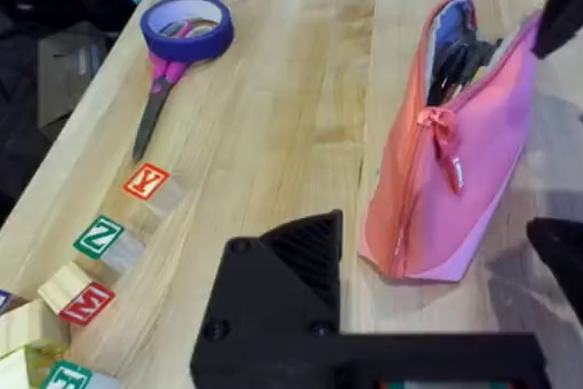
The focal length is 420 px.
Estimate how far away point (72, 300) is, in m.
0.29
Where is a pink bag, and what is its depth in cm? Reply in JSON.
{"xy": [455, 141], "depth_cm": 26.5}
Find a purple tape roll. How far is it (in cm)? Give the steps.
Pixel: (202, 47)
Edge pixels: (144, 36), (231, 22)
Apparent size = √((231 - 144)² + (36 - 22)²) = 88 px
Real size ≈ 9.2 cm
Depth = focal length × real size / apparent size = 420 × 9.2 / 88 = 43.9 cm
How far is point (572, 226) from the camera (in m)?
0.18
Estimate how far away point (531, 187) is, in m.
0.33
